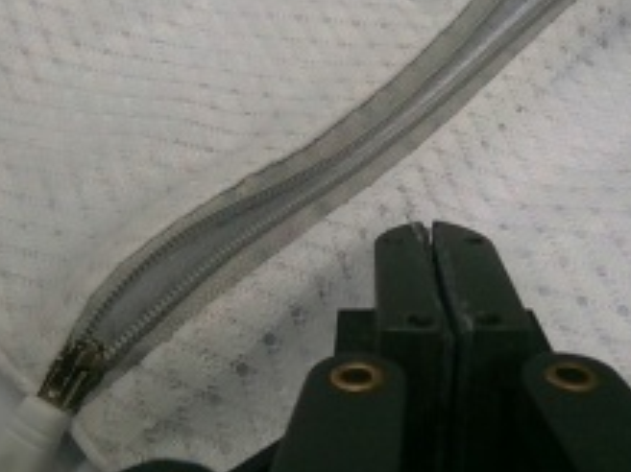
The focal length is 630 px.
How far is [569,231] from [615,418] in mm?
50

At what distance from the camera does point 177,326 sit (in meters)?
0.093

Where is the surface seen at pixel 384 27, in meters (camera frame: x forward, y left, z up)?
(0.151, -0.017, 0.051)

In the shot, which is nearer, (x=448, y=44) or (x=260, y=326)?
(x=260, y=326)

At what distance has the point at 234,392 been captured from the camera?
0.090 metres

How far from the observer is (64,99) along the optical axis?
145mm

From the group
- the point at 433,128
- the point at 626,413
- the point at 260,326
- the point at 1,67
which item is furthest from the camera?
the point at 1,67

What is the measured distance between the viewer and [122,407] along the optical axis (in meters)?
0.089

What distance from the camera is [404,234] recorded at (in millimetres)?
97

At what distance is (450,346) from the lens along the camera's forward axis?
0.251 feet

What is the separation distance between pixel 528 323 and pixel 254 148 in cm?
6.4

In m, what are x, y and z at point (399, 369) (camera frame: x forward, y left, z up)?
(0.071, -0.010, -0.015)

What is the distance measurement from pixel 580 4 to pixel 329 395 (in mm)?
117

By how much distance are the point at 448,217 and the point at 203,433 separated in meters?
0.053

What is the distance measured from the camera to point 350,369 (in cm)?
7.2

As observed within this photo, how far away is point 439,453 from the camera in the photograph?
0.077 meters

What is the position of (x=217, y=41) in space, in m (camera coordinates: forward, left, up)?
(0.153, 0.023, 0.047)

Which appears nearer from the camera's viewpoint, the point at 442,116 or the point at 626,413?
the point at 626,413

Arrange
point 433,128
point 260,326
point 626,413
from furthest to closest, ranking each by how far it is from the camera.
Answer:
point 433,128
point 260,326
point 626,413

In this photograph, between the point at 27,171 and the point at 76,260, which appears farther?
the point at 27,171

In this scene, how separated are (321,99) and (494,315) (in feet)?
0.228

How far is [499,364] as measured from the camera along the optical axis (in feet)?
0.239

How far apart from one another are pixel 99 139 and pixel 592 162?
0.102 m
